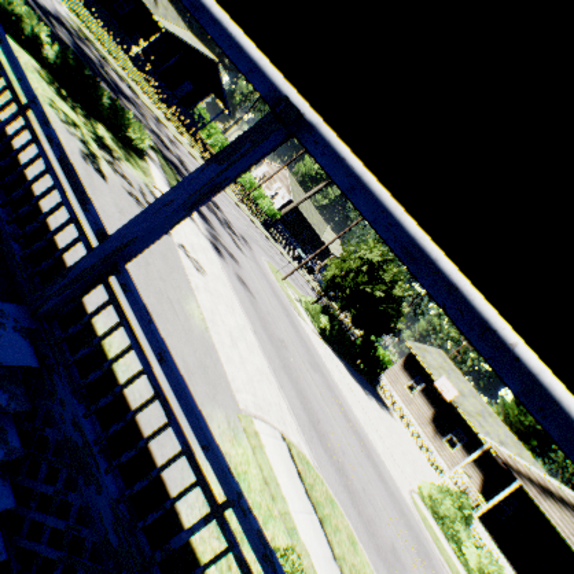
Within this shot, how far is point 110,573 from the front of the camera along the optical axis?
3842mm

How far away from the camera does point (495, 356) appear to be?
330cm

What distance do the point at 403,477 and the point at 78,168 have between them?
19.7 m

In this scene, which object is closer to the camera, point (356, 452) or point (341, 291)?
point (356, 452)

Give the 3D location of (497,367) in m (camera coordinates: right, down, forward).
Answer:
(1.56, 0.57, 3.28)

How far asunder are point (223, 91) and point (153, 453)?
44.4m

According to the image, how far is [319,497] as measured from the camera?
10.8 m

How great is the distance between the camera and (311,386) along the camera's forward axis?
17.8 meters

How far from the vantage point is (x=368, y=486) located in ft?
51.3

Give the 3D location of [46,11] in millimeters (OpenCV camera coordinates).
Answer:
(-11661, -13393, 20268)

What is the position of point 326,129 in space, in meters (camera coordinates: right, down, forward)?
(0.38, -1.53, 4.06)

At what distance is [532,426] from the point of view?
43.2 metres

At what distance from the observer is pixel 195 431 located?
12.6 ft

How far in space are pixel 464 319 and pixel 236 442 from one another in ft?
22.3

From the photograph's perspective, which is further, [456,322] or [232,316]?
[232,316]

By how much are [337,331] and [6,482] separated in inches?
1160

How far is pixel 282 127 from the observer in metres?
4.07

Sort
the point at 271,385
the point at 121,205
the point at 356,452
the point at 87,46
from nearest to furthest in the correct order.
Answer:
the point at 121,205, the point at 271,385, the point at 356,452, the point at 87,46

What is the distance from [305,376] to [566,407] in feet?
50.0

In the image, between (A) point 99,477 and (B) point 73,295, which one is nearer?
(A) point 99,477

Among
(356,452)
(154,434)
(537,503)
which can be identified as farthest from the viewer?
(537,503)

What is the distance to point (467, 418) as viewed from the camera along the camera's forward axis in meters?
33.8

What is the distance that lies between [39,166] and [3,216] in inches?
196
